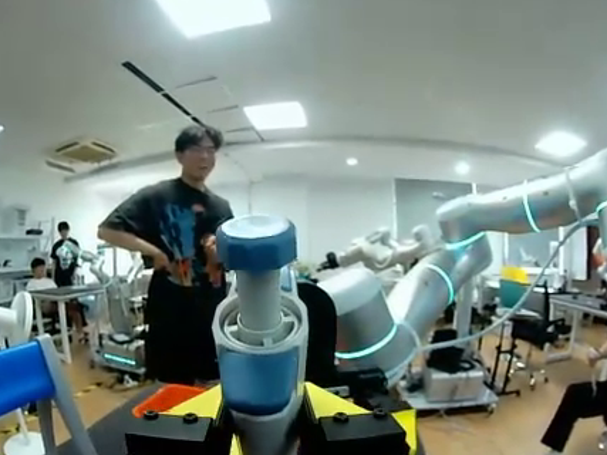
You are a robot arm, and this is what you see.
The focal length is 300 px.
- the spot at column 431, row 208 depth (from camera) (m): 5.20
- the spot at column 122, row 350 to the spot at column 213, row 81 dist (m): 2.53
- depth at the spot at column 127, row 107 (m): 2.50
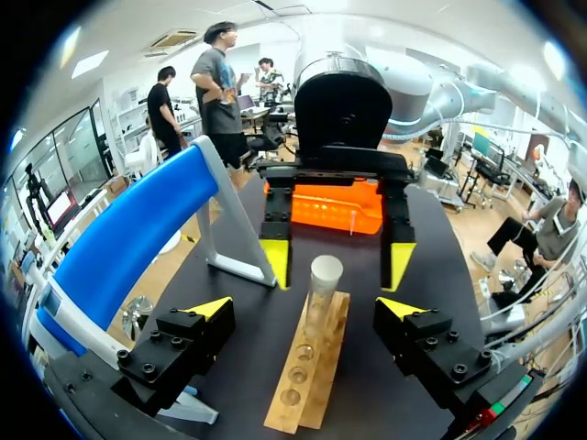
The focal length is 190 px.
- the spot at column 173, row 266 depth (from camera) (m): 1.31
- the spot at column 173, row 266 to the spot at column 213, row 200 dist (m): 0.90
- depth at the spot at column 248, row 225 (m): 0.29
